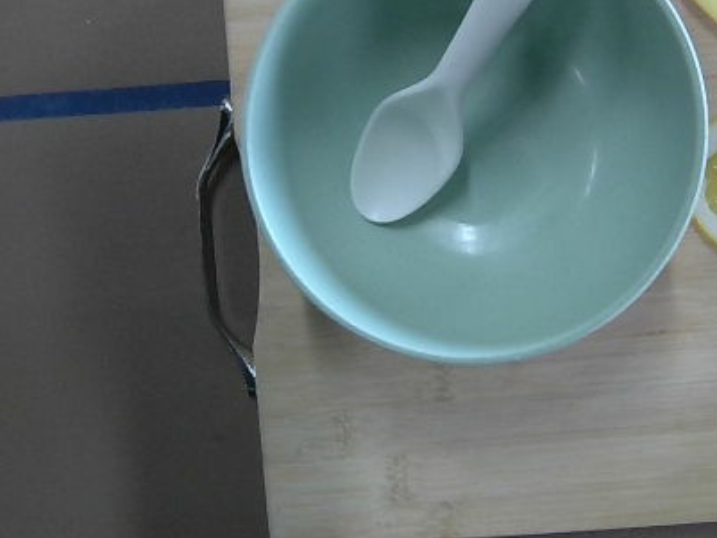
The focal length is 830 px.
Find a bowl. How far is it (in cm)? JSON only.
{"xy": [564, 210], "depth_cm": 28.2}
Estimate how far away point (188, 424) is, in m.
0.332
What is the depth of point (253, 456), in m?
0.331
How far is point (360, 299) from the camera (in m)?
0.257
